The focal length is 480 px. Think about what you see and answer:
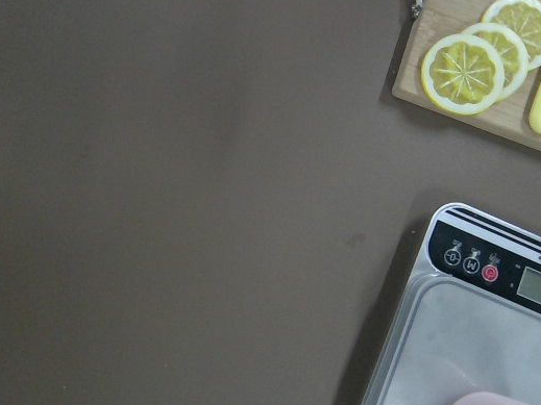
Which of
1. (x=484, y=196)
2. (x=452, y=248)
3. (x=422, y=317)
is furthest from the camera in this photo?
(x=484, y=196)

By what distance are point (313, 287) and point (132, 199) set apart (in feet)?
0.476

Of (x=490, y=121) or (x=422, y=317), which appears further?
(x=490, y=121)

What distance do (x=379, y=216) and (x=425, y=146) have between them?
2.52 inches

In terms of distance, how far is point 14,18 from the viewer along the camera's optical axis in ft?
1.139

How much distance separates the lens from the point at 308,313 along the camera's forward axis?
351 mm

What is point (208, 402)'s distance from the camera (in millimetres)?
339

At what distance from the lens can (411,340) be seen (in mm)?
320

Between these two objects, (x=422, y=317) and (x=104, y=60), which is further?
(x=104, y=60)

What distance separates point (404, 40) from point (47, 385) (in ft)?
1.190

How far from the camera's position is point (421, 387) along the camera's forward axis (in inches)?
12.50

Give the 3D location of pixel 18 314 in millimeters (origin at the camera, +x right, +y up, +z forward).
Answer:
(-176, -79, 331)

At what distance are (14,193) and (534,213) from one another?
0.384 m

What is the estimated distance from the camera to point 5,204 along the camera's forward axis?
337mm

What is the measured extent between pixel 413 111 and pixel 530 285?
0.150 metres

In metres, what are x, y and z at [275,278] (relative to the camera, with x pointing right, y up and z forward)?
(0.004, -0.055, 0.351)

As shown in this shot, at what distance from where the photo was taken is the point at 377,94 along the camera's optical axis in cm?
37.0

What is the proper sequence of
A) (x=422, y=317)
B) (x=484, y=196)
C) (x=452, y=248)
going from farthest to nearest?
1. (x=484, y=196)
2. (x=452, y=248)
3. (x=422, y=317)

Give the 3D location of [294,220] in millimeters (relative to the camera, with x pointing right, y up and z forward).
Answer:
(18, -13, 356)

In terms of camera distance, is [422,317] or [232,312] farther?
[232,312]

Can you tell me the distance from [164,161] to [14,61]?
12.9 cm

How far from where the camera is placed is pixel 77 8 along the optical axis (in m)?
0.352

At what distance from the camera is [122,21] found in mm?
355
